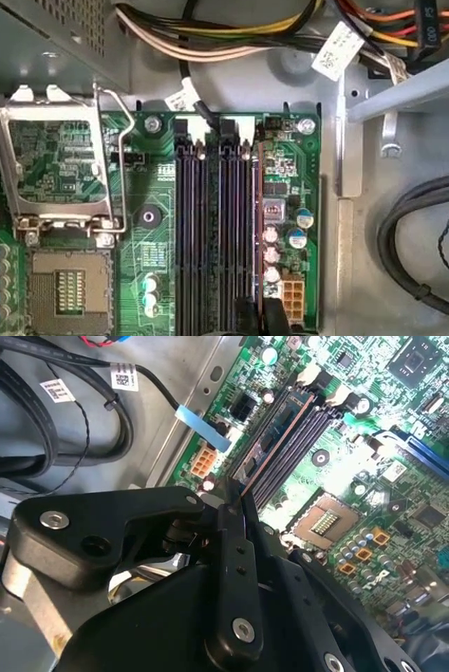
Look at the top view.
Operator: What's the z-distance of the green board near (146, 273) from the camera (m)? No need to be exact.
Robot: 0.20 m
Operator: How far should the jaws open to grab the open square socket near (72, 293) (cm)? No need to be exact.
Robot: 4 cm
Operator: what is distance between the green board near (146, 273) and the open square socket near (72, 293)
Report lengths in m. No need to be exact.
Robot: 0.04 m
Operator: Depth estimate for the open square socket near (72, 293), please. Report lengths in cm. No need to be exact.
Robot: 20 cm
